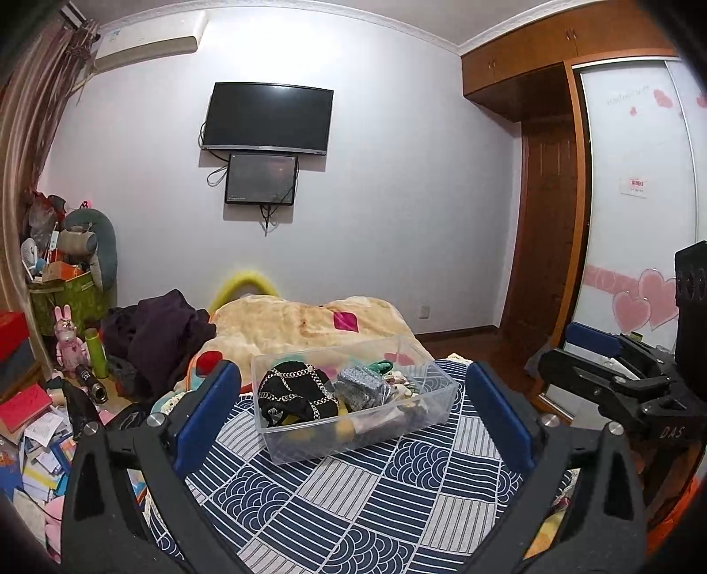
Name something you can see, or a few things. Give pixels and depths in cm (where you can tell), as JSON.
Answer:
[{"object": "pink rabbit toy", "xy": [66, 342]}, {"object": "wooden wardrobe", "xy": [548, 186], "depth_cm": 171.5}, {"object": "smaller screen", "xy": [261, 178], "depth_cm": 135.7}, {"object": "black TV", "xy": [267, 118], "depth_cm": 127.5}, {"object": "beige blanket", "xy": [305, 320], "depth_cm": 86.5}]

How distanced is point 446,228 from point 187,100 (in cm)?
200.6

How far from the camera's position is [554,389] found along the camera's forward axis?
3.699 feet

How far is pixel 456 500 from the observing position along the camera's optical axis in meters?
0.22

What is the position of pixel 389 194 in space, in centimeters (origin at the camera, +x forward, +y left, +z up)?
(171.6, -23.7, 60.3)

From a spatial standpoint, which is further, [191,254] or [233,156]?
[191,254]

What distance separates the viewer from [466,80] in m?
1.62

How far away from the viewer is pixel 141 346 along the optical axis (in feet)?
1.81

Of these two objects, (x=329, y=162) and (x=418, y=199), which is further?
(x=418, y=199)

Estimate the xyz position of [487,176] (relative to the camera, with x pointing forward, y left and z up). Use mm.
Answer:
(1954, -1116, 914)

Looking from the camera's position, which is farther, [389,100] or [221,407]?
[389,100]

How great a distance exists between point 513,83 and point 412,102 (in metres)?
0.79

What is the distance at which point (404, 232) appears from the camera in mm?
1828

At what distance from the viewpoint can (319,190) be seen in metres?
1.56

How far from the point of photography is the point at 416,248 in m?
1.89

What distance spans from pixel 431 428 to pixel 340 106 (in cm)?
175.1

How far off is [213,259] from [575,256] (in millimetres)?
2003

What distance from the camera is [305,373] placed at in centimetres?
34.6
